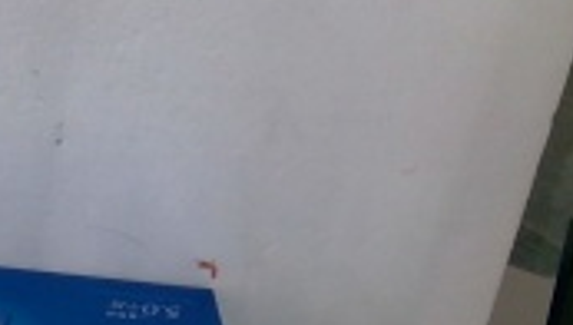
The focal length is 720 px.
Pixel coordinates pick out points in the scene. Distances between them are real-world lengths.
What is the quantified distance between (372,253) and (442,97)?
0.08m

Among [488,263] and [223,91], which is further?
[488,263]

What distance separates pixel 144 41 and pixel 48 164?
0.07m

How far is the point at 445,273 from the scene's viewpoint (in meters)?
0.36

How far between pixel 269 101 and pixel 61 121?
0.09 meters

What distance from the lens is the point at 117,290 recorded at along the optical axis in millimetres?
311

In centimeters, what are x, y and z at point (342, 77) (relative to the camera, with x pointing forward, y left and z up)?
(32.5, -2.2, 3.6)

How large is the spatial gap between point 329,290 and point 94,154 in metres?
0.13

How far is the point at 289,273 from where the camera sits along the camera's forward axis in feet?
1.12

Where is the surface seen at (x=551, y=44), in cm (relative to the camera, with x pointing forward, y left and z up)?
(34.4, -11.1, 4.9)

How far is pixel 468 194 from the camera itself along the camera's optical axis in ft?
1.16

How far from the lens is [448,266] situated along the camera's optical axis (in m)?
0.36

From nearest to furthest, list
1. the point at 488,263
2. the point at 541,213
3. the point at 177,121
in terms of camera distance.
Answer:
the point at 177,121, the point at 488,263, the point at 541,213

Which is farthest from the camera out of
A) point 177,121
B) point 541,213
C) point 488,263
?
point 541,213

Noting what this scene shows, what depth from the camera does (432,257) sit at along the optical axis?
1.172ft

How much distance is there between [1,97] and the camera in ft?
0.95

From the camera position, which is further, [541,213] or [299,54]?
[541,213]

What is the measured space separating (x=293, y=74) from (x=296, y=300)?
106 mm

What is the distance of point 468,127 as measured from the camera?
1.131 ft

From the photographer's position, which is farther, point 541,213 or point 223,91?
point 541,213

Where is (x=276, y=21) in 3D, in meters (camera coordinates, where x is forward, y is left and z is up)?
(0.311, 0.005, 0.058)

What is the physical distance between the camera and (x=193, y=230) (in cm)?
32.5

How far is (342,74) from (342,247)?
0.08m
